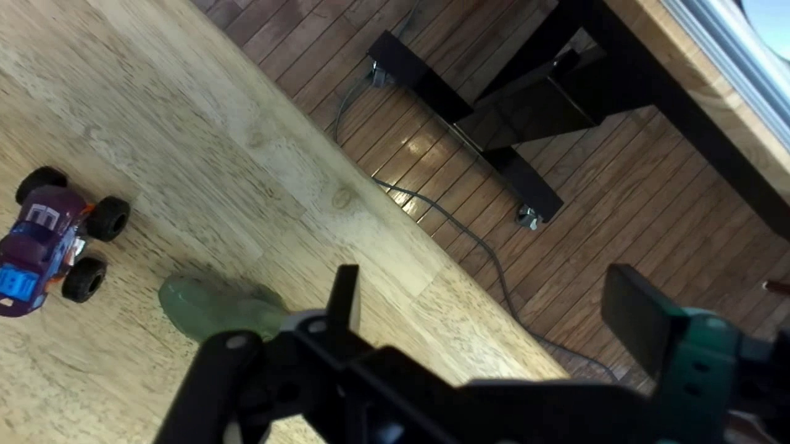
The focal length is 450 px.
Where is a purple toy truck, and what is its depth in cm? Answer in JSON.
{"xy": [42, 245], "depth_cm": 24.5}
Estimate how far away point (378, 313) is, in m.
0.322
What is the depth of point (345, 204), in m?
0.313
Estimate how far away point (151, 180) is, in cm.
29.5
